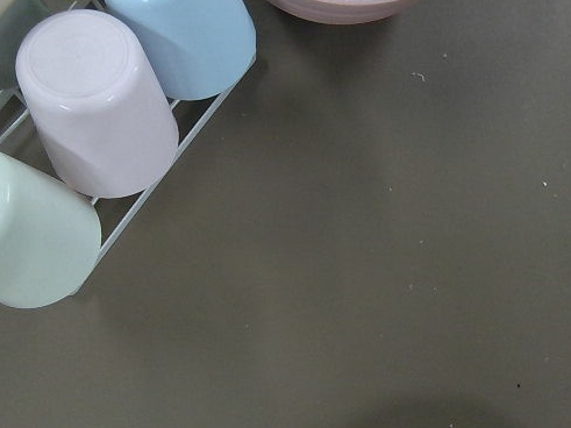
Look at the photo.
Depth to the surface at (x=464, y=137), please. 41.7 cm
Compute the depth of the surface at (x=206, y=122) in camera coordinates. 40.9 cm
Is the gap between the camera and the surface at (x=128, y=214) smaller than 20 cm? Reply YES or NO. NO
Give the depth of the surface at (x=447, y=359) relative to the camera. 39.7 cm
